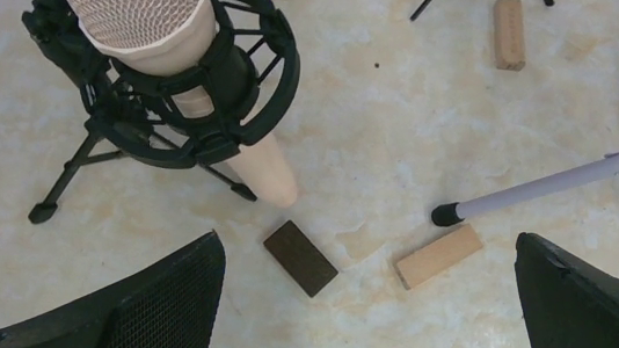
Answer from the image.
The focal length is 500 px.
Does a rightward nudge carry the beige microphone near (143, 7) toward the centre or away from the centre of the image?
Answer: Toward the centre
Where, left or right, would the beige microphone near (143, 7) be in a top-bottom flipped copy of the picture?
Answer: Left
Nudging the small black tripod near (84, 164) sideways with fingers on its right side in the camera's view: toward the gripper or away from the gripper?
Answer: Away from the gripper
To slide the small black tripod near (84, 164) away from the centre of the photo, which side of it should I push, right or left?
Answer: Right
